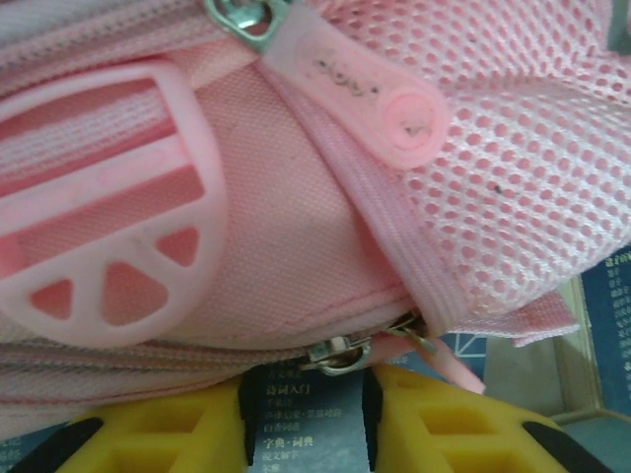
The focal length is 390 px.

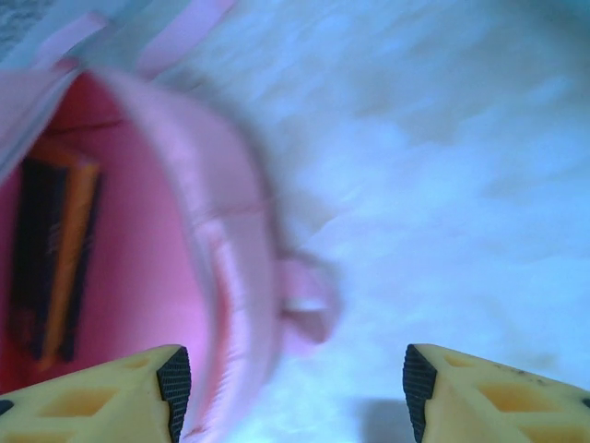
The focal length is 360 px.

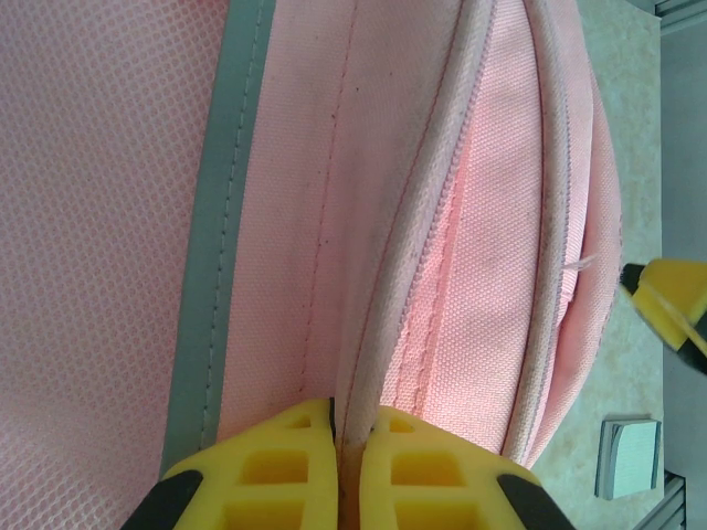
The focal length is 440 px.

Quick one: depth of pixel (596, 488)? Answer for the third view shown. 52.9 centimeters or so.
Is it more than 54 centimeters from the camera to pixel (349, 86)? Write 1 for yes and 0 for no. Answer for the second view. 0
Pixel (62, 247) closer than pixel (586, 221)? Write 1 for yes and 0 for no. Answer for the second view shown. 0
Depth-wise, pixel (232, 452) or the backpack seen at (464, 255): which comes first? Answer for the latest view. Closer: pixel (232, 452)
